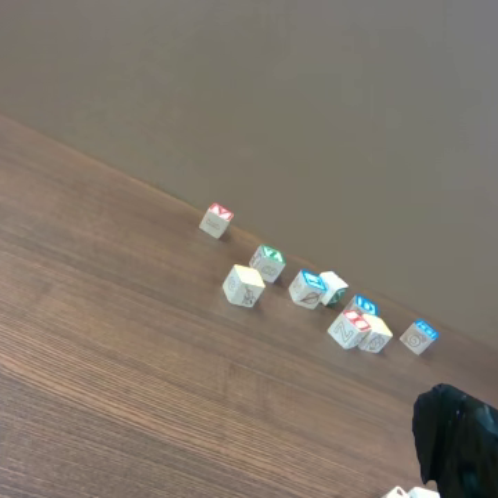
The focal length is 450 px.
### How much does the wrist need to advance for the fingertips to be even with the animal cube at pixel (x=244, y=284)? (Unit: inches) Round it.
13

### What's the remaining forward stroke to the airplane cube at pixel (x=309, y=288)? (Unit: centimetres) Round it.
38

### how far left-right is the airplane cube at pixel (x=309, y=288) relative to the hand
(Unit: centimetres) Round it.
11 right

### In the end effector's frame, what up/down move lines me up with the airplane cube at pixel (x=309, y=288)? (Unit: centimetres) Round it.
20 down

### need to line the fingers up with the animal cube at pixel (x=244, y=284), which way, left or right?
right

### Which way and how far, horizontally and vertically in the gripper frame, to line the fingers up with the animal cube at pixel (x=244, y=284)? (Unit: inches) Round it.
1 right, 6 down

